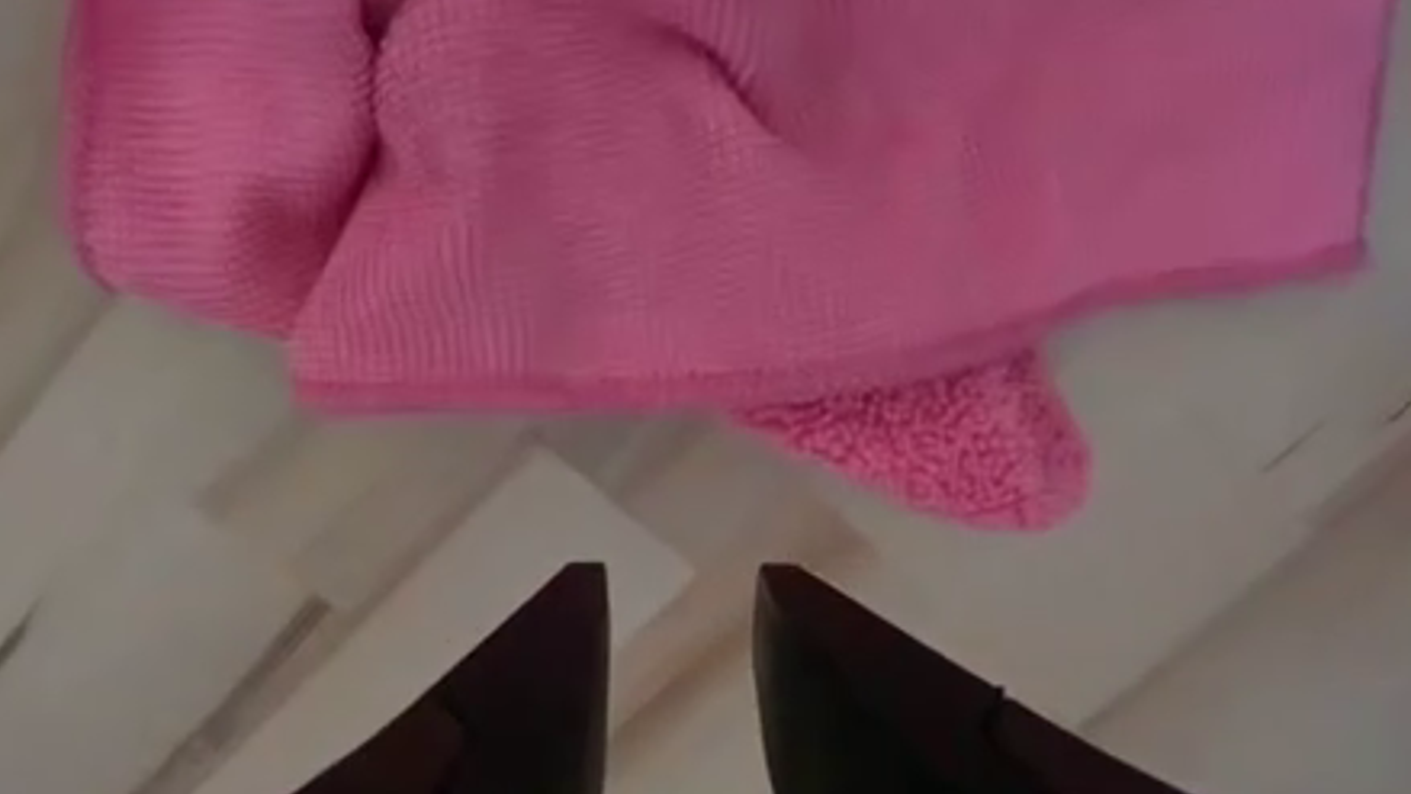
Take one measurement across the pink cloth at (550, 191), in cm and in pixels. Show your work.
Actual size: about 21.2 cm
Edges: (69, 191), (1364, 191)
Apparent size = 1364 - 69 = 1295 px
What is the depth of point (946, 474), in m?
0.159
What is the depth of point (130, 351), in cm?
17.7
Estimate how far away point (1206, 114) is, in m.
0.172
